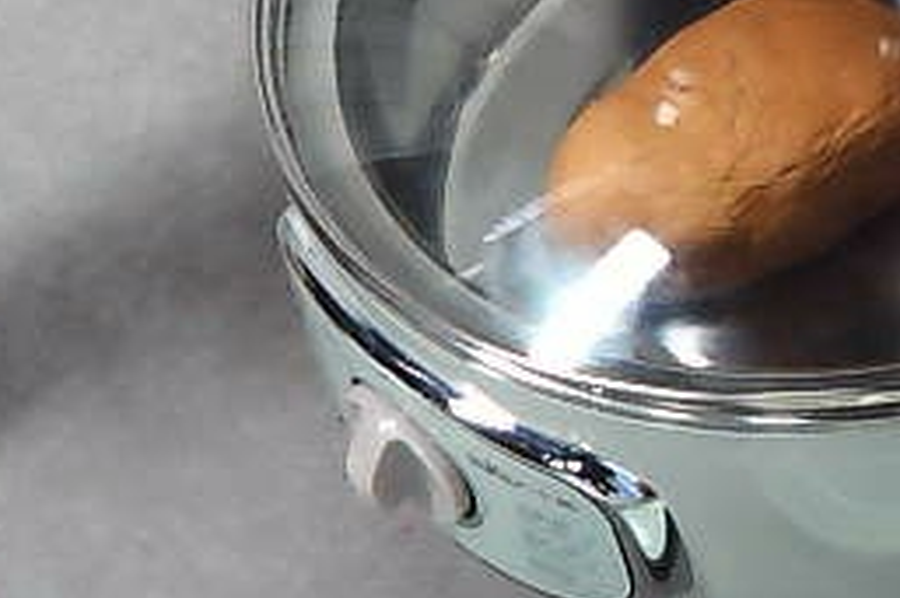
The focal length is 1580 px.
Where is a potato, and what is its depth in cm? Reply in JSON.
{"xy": [779, 120], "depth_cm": 34.5}
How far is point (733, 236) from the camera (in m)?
0.35
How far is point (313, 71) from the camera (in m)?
0.36
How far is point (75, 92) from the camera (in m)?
0.56
